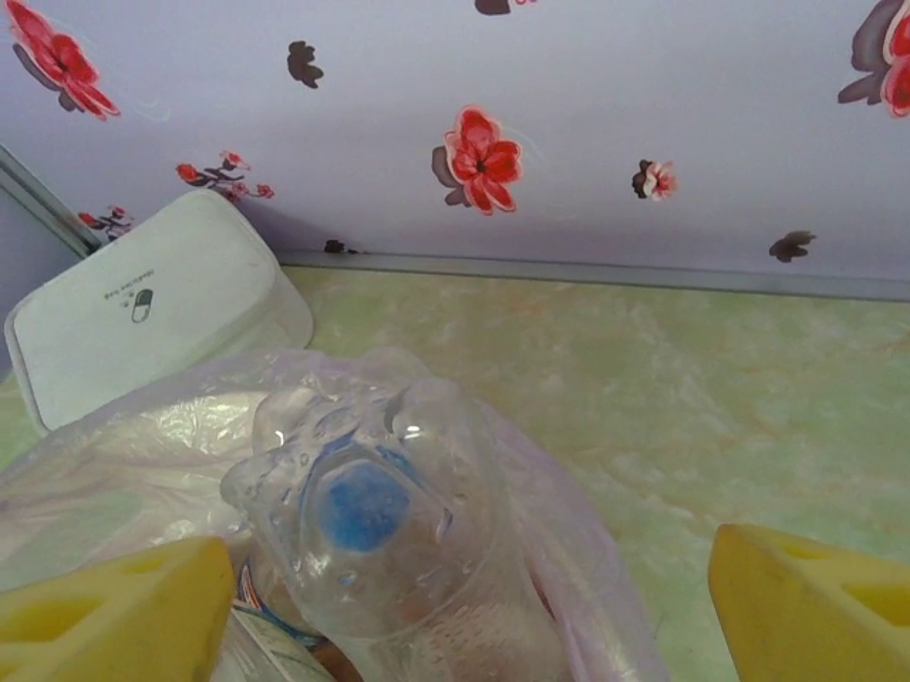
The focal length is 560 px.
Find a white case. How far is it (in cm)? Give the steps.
Location: (188, 290)
Edges: (8, 348), (276, 260)
Apparent size = sqrt((276 - 8)^2 + (348 - 260)^2) = 282 px
Actual size: about 28.3 cm
Depth = focal length * actual size / apparent size = 560 * 28.3 / 282 = 56.2 cm
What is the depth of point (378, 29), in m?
0.429
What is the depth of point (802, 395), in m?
0.450
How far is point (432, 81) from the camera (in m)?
0.455
